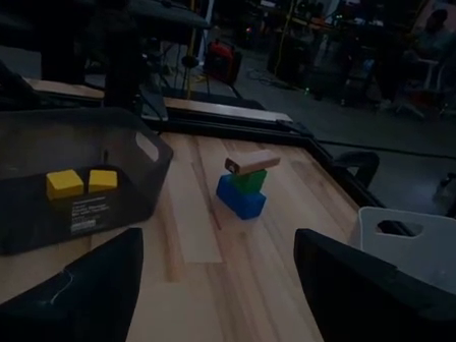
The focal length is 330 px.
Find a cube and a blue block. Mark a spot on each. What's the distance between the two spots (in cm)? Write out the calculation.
Cube: pixel (63, 181), depth ≈ 34.4 cm
Blue block: pixel (244, 204), depth ≈ 40.6 cm
Difference across the image ≈ 20.1 cm
Depth difference = 40.6 - 34.4 = 6.2 cm
Distance = √(difference across the image² + depth difference²) = √(20.1² + 6.2²) = 21.0 cm
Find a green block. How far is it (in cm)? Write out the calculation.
Pixel: (249, 182)
Opposite edges: (234, 186), (264, 180)
Apparent span = √((264 - 234)² + (186 - 180)²) = 31 px
Real span ≈ 3.8 cm
Distance from the camera = focal length × real span / apparent span = 330 × 3.8 / 31 = 40.5 cm
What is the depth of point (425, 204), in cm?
239.4
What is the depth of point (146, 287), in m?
0.297
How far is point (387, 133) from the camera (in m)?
3.633
